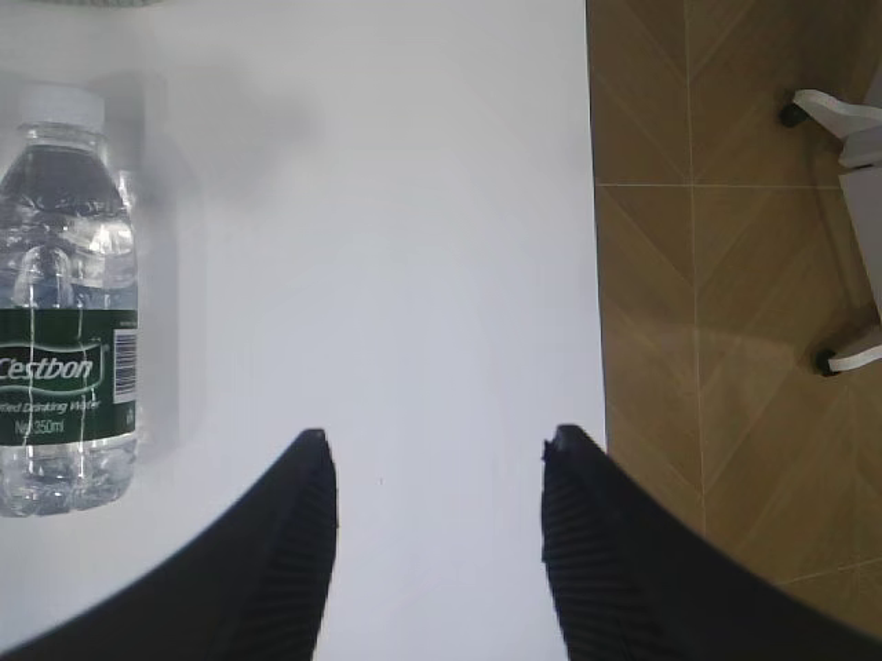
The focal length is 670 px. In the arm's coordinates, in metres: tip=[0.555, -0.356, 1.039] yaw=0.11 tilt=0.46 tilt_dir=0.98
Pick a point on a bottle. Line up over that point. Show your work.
Bottle: at (69, 265)
Spot straight below the gripper: (283, 318)
Gap right in the image: about -0.089 m
Gap up in the image: about 0.030 m
Image right, in the arm's axes = (cos(yaw), sin(yaw)) = (cos(0.11), sin(0.11)) = (0.994, 0.110)
Image up, in the arm's axes = (-sin(yaw), cos(yaw)) = (-0.110, 0.994)
Move = gap right * image right + gap up * image up = -0.089 * (0.994, 0.110) + 0.030 * (-0.110, 0.994) = (-0.092, 0.020) m
Target = tip + move = (0.555, -0.356) + (-0.092, 0.020) = (0.463, -0.336) m
Length of the move = sqrt((-0.092)^2 + 0.020^2) = 0.094 m
Lined up already (within 0.02 m)? 0.094 >= 0.02, so no
